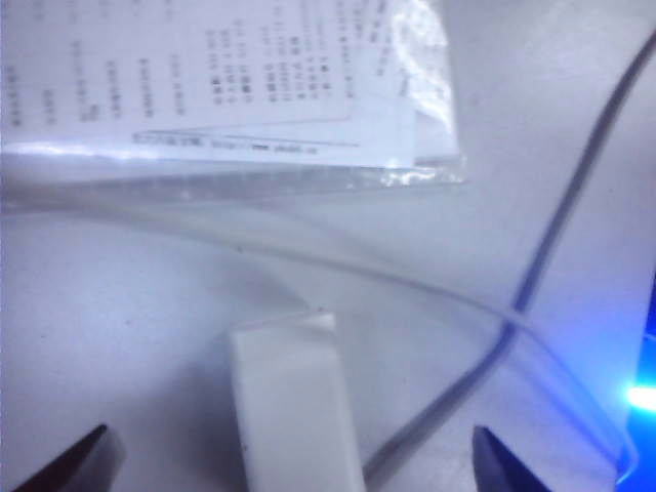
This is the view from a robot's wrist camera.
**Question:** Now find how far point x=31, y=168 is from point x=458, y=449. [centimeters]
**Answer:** 18.4 centimeters

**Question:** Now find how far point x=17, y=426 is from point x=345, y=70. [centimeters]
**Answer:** 16.8 centimeters

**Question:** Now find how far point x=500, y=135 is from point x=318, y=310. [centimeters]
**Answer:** 10.6 centimeters

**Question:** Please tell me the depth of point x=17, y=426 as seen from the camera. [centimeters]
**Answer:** 15.3 centimeters

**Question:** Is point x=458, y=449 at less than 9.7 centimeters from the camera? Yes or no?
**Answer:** no

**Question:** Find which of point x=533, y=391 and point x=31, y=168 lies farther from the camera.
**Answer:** point x=533, y=391

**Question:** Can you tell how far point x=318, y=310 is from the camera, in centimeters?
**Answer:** 17.6 centimeters

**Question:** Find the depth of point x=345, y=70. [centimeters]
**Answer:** 17.6 centimeters

